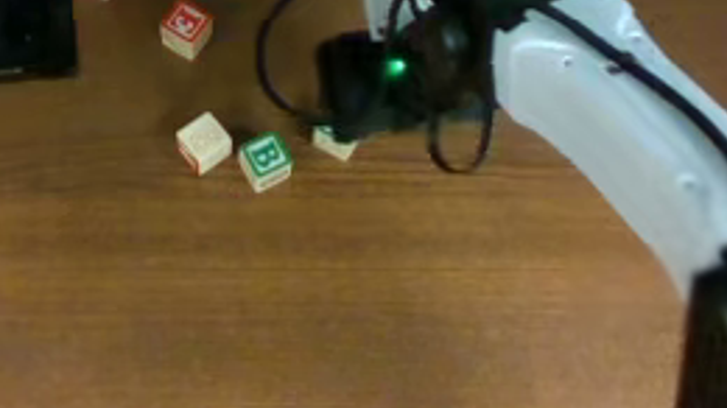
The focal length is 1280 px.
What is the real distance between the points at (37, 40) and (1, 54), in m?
0.022
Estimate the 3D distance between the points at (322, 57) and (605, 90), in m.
0.276
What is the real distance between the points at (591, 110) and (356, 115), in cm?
24.2
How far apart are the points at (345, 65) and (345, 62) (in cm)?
0.2
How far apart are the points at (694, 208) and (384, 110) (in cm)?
30.9
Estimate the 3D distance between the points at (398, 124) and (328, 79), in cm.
5.4
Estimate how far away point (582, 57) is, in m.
0.582
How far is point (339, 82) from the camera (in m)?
0.817
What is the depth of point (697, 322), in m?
0.482
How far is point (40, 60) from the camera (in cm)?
73.5
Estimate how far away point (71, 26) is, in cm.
76.2
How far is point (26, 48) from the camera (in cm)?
73.8
